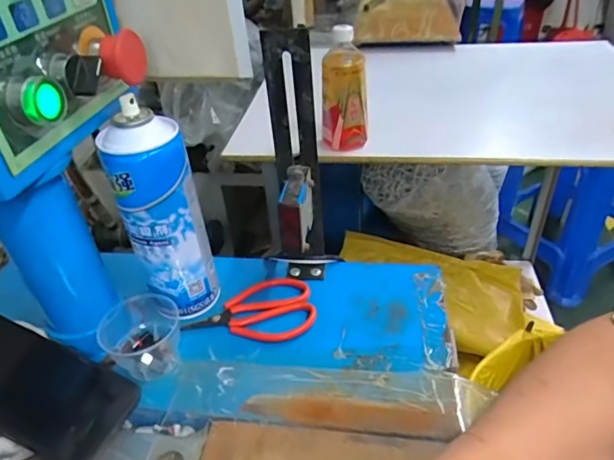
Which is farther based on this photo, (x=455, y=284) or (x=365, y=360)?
(x=455, y=284)

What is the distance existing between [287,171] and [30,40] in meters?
0.216

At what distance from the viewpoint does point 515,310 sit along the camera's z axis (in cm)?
125.6

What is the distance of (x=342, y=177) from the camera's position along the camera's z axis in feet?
4.500

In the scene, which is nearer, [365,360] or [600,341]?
[600,341]

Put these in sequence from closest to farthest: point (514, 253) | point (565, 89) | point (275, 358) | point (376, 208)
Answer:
1. point (275, 358)
2. point (565, 89)
3. point (376, 208)
4. point (514, 253)

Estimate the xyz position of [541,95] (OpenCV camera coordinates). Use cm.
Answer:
(57.7, -33.0, 116.3)

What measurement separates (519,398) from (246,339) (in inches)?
8.86

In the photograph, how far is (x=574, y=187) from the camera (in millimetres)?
1673

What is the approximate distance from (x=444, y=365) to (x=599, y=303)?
1642 mm

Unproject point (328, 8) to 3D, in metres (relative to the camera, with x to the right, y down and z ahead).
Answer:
(0.060, -0.603, 1.284)

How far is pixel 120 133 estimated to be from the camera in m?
0.351

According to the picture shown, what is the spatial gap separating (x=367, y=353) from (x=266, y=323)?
0.095 metres

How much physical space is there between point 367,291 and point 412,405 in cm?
13.0

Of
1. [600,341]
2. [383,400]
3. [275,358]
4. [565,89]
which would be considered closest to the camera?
[600,341]

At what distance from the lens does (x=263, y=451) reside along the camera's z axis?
1.118 ft

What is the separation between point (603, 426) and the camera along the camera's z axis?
0.289 metres

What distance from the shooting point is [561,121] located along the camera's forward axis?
4.075 ft

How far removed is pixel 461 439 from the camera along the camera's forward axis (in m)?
0.288

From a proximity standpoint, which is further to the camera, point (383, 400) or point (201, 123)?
point (201, 123)

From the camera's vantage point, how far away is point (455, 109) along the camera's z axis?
1292mm

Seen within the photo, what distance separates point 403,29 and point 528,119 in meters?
0.418

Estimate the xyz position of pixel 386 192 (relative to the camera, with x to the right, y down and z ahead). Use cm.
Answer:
(22.9, -10.9, 137.1)
